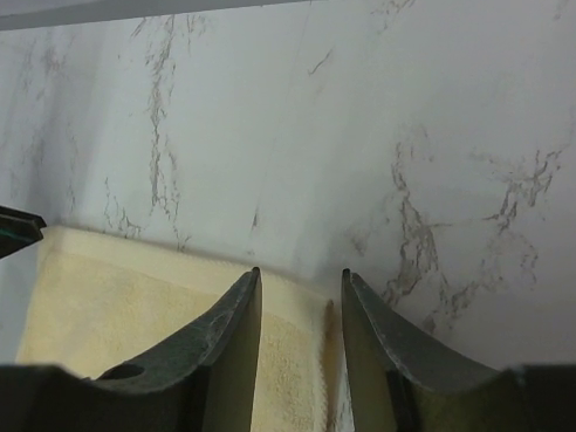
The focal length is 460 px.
I'd like to know which is nearer the camera: the point at (314, 216) or the point at (491, 56). point at (491, 56)
I'd like to know which is nearer the camera: the point at (112, 245) or the point at (84, 29). point at (112, 245)
I'd like to know which is nearer the camera: the point at (485, 20) or the point at (424, 336). point at (424, 336)
Tell me how far into the scene the point at (93, 6) sits, measured from the camera. Use millimeters. No need to be exact. Leave out the unit. 325
